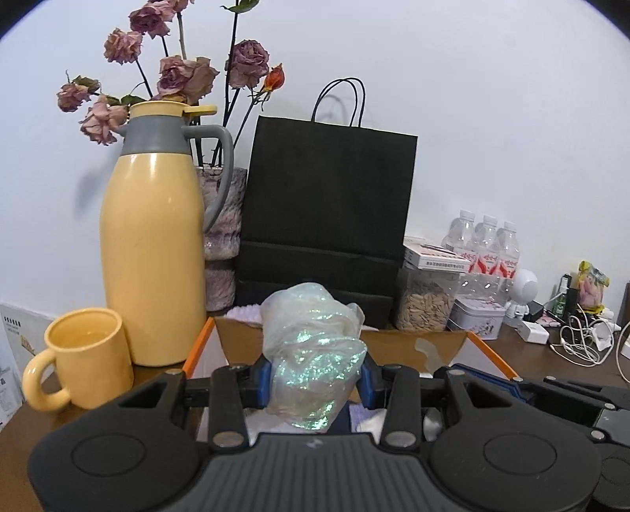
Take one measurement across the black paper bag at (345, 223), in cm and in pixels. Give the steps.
Real size ~ 25.4 cm
Edge pixels: (241, 209), (404, 232)
Size in pixels = sqrt((404 - 241)**2 + (232 - 209)**2) = 165 px
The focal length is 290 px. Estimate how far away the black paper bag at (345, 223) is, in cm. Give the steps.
Depth = focal length * real size / size in pixels = 290 * 25.4 / 165 = 44.6 cm
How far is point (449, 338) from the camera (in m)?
0.344
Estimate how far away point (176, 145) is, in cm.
27.3
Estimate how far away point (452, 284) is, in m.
0.456
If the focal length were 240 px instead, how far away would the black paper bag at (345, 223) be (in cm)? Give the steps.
Depth = focal length * real size / size in pixels = 240 * 25.4 / 165 = 36.9 cm
